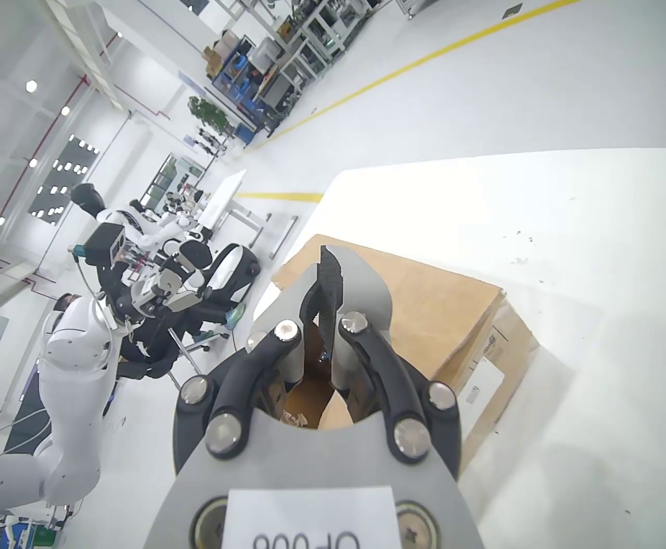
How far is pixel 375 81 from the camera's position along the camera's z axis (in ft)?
8.30

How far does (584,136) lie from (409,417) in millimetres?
1426

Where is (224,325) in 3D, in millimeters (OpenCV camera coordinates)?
(-880, 506, 2208)

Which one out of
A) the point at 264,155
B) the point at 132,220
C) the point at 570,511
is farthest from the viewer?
the point at 264,155

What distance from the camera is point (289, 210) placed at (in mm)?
2594

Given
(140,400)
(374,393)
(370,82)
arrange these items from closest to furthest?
(374,393), (370,82), (140,400)

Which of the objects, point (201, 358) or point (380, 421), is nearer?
point (380, 421)

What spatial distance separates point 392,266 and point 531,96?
1.54m

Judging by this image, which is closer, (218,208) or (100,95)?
(218,208)

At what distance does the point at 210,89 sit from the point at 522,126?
526.8cm

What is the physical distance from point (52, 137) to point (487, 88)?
7.54 m

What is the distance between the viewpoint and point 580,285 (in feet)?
0.88

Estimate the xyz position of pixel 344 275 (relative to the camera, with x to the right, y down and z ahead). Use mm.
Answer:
(8, 3, 103)

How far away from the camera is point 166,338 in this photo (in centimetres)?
172.6

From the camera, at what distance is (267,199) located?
3.27 metres

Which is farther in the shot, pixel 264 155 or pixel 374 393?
pixel 264 155

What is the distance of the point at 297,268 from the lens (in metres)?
0.39

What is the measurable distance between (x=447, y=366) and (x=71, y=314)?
1.719 feet

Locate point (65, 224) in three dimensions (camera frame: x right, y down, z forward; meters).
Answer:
(-5.457, -0.933, 5.013)

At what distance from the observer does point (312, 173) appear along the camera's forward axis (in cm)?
261.0

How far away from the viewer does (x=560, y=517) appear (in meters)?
0.20

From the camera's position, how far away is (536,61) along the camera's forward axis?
1184 millimetres

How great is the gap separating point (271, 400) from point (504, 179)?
0.49 m
